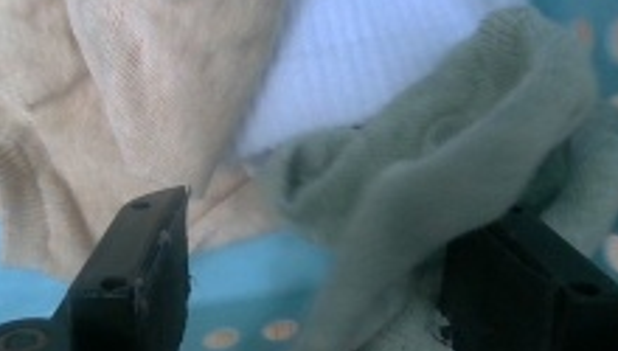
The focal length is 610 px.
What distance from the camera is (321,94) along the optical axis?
0.433 feet

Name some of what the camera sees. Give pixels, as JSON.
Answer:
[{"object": "bunched grey-green sock", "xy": [448, 169]}]

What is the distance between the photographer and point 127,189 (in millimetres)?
153

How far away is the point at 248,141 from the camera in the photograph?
0.132 meters

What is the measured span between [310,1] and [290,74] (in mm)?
16

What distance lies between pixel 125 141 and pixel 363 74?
0.173 feet

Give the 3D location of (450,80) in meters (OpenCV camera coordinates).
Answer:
(0.027, -0.018, 0.123)

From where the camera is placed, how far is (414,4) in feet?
0.457

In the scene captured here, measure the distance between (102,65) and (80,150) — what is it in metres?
0.034

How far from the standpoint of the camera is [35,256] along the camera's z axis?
14.9 centimetres

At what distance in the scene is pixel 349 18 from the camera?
13.5cm

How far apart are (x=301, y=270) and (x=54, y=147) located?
7.3 centimetres

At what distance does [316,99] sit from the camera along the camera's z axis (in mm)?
132

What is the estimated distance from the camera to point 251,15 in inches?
4.72

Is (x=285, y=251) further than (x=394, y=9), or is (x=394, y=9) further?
(x=285, y=251)

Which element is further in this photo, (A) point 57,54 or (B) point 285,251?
(B) point 285,251

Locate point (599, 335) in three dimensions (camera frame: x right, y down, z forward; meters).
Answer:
(0.033, 0.018, 0.071)
